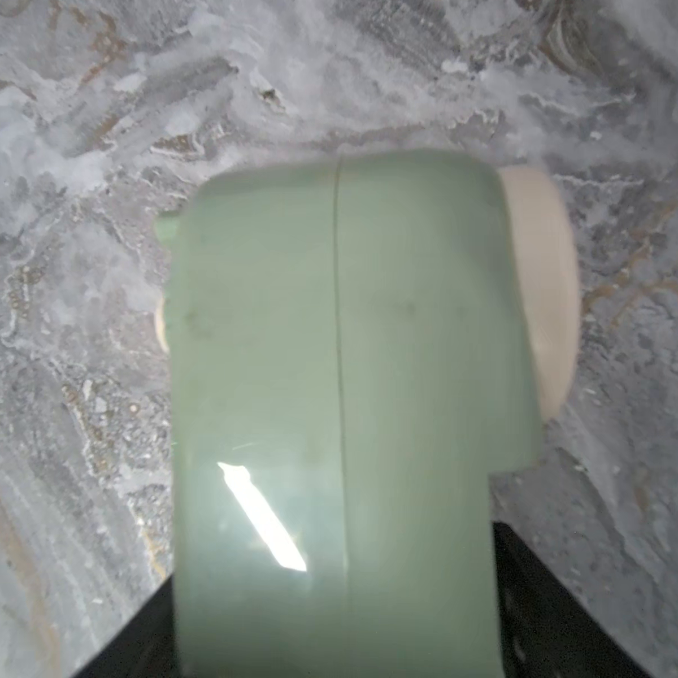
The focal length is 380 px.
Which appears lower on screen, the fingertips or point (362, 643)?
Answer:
point (362, 643)
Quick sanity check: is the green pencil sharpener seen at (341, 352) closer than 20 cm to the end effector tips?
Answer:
yes
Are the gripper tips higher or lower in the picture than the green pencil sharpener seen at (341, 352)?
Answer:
lower
